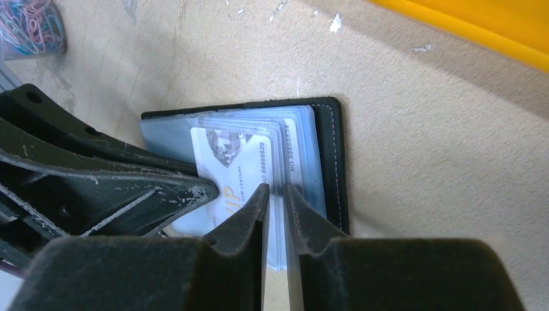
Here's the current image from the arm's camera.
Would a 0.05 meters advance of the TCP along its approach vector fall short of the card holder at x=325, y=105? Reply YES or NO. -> NO.
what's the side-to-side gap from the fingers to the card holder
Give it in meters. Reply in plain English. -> The lateral shift required before the jaws line up with the card holder is 0.023 meters right.
